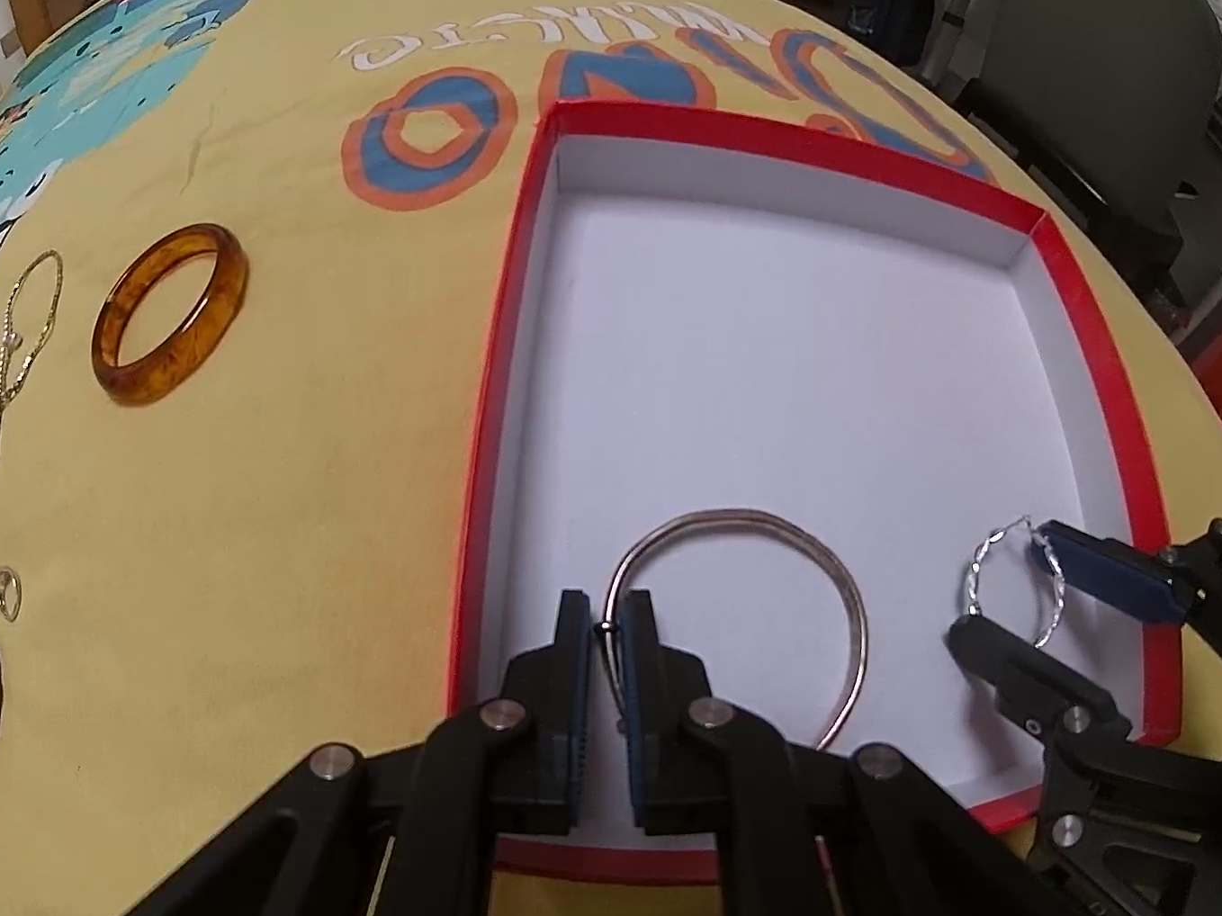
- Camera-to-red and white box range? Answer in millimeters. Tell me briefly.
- Roughly 166 millimetres.
